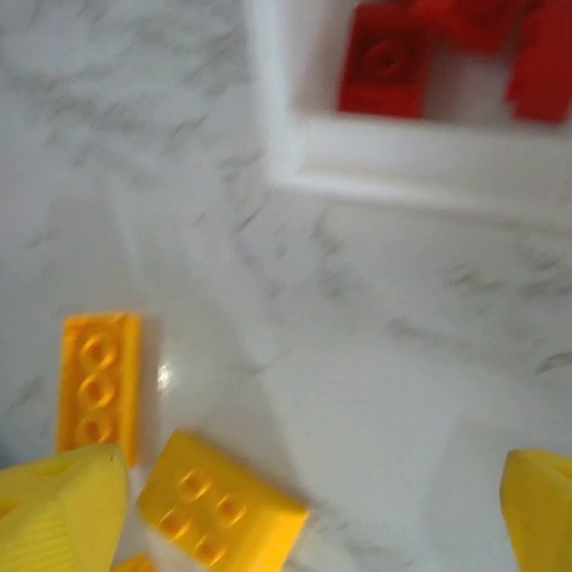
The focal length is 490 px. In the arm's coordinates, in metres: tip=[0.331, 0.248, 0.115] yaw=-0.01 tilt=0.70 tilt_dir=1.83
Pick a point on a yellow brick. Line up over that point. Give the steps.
Yellow brick: pixel (100, 392)
Going straight down, the gripper lands at: (373, 439)
Error right in the image ≈ -0.111 m
Error up in the image ≈ 0.018 m
Image right, in the arm's axes = (cos(yaw), sin(yaw)) = (cos(-0.01), sin(-0.01)) = (1.000, -0.010)
Image up, in the arm's axes = (-sin(yaw), cos(yaw)) = (0.010, 1.000)
Move = error right · image right + error up · image up = -0.111 · (1.000, -0.010) + 0.018 · (0.010, 1.000) = (-0.111, 0.019) m
Target = tip + move = (0.331, 0.248) + (-0.111, 0.019) = (0.220, 0.267) m
Distance to move = √((-0.111)² + 0.019²) = 0.113 m
Already lined up (within 0.02 m)? 0.113 ≥ 0.02, so no
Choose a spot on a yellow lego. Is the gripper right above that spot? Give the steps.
Yellow lego: pixel (225, 516)
Going straight down, the gripper lands at: (373, 439)
Error right in the image ≈ -0.051 m
Error up in the image ≈ -0.026 m
Image right, in the arm's axes = (cos(yaw), sin(yaw)) = (cos(-0.01), sin(-0.01)) = (1.000, -0.010)
Image up, in the arm's axes = (-sin(yaw), cos(yaw)) = (0.010, 1.000)
Move = error right · image right + error up · image up = -0.051 · (1.000, -0.010) + (-0.026) · (0.010, 1.000) = (-0.051, -0.025) m
Target = tip + move = (0.331, 0.248) + (-0.051, -0.025) = (0.280, 0.223) m
Distance to move = √((-0.051)² + (-0.025)²) = 0.057 m
Lined up (within 0.02 m)? 0.057 ≥ 0.02, so no
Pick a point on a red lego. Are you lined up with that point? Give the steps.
Red lego: pixel (391, 49)
Going straight down, the gripper lands at: (373, 439)
Error right in the image ≈ 0.015 m
Error up in the image ≈ 0.148 m
Image right, in the arm's axes = (cos(yaw), sin(yaw)) = (cos(-0.01), sin(-0.01)) = (1.000, -0.010)
Image up, in the arm's axes = (-sin(yaw), cos(yaw)) = (0.010, 1.000)
Move = error right · image right + error up · image up = 0.015 · (1.000, -0.010) + 0.148 · (0.010, 1.000) = (0.016, 0.148) m
Target = tip + move = (0.331, 0.248) + (0.016, 0.148) = (0.347, 0.396) m
Distance to move = √(0.016² + 0.148²) = 0.149 m
Lined up (within 0.02 m)? 0.149 ≥ 0.02, so no
